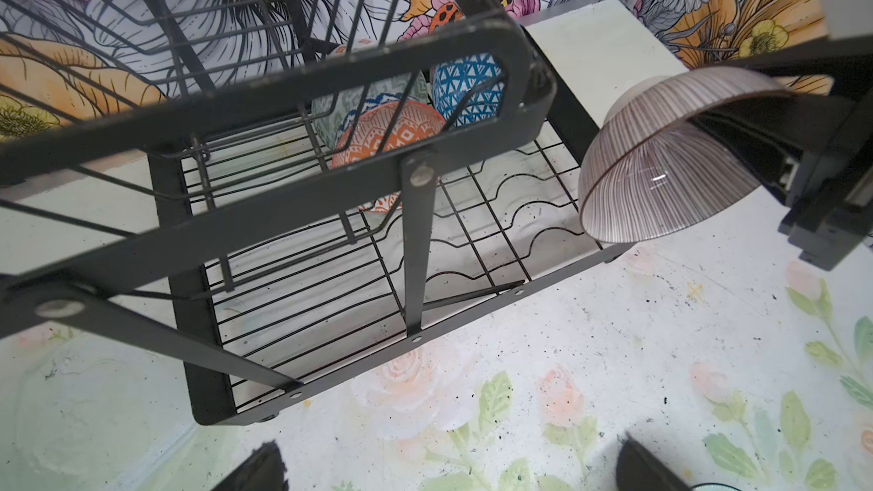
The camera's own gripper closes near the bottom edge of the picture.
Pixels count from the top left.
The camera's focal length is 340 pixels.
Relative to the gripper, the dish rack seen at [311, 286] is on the left.
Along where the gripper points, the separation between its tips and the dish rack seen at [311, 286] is 22.5 cm.
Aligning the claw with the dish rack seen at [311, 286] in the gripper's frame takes 13.2 cm left and 7.1 cm down.
